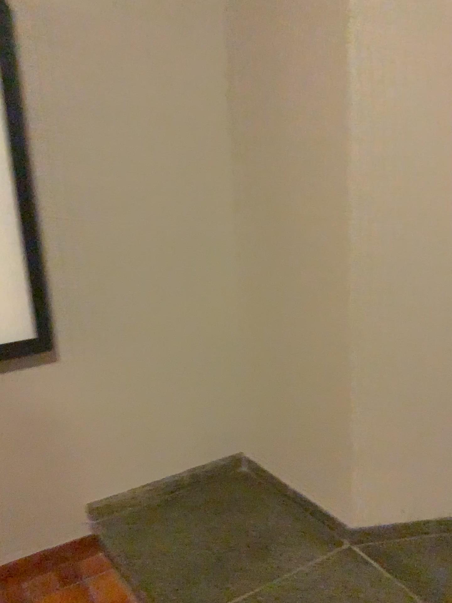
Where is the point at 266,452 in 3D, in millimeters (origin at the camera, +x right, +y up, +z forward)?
(173, -664, 2117)

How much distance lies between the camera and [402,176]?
1.50m

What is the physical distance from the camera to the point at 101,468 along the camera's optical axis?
6.45 feet

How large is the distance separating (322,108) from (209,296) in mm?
854

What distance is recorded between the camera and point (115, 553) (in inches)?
69.1

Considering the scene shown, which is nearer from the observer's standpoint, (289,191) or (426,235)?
(426,235)

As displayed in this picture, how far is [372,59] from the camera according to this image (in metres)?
1.44

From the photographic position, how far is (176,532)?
1.84 metres

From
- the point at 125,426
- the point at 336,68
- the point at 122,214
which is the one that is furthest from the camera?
the point at 125,426

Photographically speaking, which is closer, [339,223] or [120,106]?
[339,223]

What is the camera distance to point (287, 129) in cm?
165

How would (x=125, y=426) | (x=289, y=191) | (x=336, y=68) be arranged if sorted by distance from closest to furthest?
(x=336, y=68)
(x=289, y=191)
(x=125, y=426)

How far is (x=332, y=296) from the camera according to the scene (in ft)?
5.45

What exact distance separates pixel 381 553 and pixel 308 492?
1.05 feet

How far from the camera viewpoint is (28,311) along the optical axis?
1731 millimetres

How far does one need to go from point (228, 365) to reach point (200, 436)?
33 cm

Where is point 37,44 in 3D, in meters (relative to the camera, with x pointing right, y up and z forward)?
(-0.59, 0.79, 1.59)

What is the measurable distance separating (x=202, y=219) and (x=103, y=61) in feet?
2.15

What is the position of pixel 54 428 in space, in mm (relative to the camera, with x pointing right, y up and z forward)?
(-630, -493, 1848)

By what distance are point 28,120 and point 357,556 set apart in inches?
71.1

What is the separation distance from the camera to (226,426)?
7.15ft

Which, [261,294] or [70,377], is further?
[261,294]

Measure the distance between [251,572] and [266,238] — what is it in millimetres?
1152
